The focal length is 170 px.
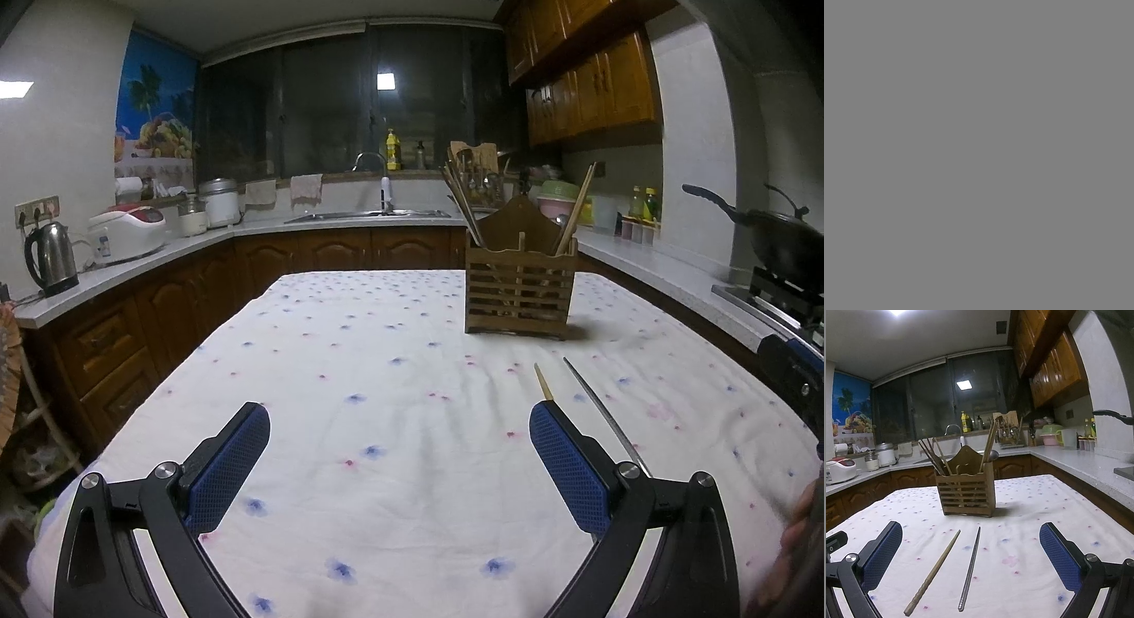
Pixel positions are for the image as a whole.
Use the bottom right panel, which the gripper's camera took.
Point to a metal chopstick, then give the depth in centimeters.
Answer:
[970,567], 22.8 centimeters

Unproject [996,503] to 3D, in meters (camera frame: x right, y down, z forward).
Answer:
(0.051, 0.120, 0.489)

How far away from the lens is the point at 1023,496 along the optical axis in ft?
1.670

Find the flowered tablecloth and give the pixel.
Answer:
(1019,558)

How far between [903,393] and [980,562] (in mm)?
2592

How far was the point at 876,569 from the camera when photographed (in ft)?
0.193

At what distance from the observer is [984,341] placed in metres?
1.770

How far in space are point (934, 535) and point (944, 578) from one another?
14.6cm

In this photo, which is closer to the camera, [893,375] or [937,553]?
[937,553]

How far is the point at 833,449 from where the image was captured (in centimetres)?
127.7

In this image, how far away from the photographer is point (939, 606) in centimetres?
14.8

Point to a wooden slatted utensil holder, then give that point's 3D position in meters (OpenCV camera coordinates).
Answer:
(967, 495), at (-0.031, 0.080, 0.419)

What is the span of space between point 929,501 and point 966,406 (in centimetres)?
179.8

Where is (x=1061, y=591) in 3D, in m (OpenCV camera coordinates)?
(0.108, 0.161, 0.145)

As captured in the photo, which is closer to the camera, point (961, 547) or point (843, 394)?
point (961, 547)

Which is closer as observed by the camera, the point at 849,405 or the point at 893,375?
the point at 849,405

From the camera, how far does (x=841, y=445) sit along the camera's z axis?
1418 mm

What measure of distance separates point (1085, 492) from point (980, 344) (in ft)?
7.372

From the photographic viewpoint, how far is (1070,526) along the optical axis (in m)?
0.290

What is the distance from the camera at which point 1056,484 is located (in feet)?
1.841

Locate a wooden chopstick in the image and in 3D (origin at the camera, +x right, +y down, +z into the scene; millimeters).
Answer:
(934, 572), at (-72, 174, 218)
